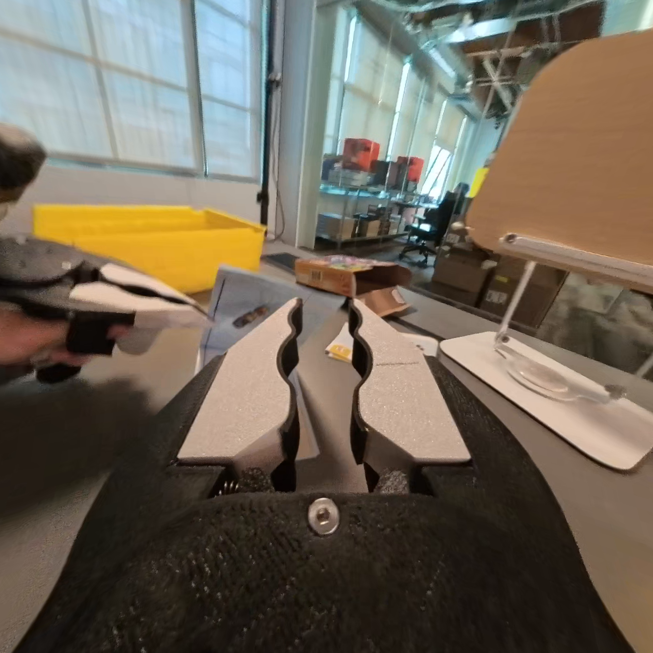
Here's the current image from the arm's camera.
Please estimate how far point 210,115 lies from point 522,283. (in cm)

They're about 344.2 centimeters apart.

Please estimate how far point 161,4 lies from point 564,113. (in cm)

They're about 336.6 centimeters apart.

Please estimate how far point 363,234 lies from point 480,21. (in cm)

They're about 262.6 centimeters apart.

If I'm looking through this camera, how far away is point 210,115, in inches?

Approximately 107.8 inches.

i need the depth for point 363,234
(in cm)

Close to 436.1 centimeters.

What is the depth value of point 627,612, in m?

The depth is 0.165 meters.

